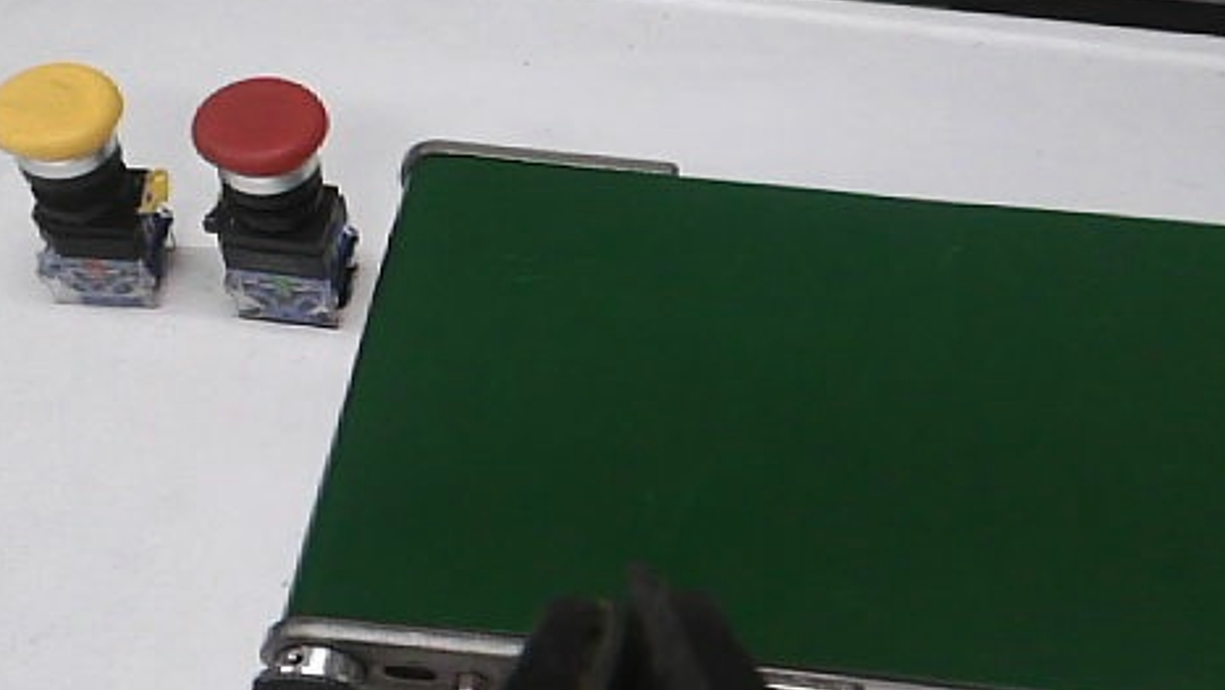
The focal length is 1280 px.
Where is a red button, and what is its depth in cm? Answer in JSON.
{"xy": [258, 127], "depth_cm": 36.9}
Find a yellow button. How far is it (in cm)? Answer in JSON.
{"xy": [53, 114], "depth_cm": 37.0}
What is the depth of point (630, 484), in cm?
30.8
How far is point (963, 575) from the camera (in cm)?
29.6
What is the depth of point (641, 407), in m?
0.323
